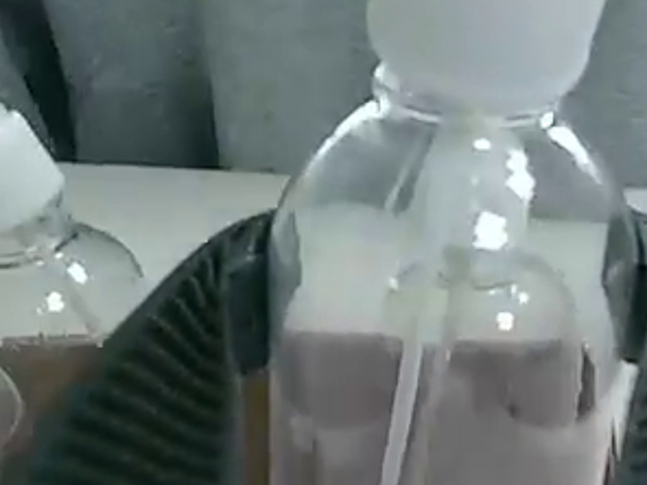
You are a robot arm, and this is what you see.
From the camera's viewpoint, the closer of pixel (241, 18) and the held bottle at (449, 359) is the held bottle at (449, 359).
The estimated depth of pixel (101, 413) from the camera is 10.4 centimetres.
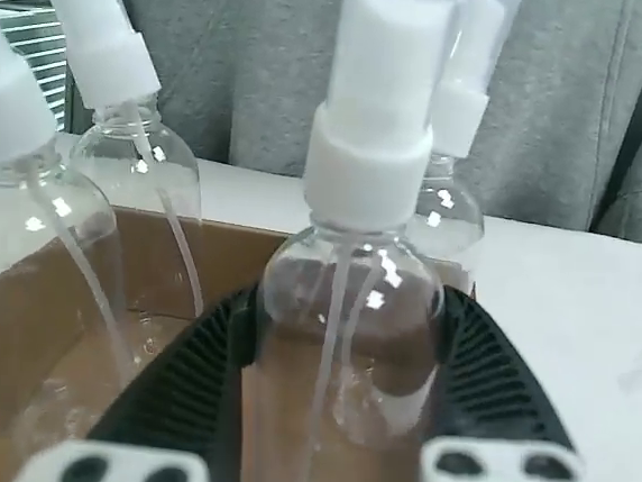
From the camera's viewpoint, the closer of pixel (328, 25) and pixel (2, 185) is pixel (2, 185).
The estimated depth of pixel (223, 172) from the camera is 42.8 centimetres.
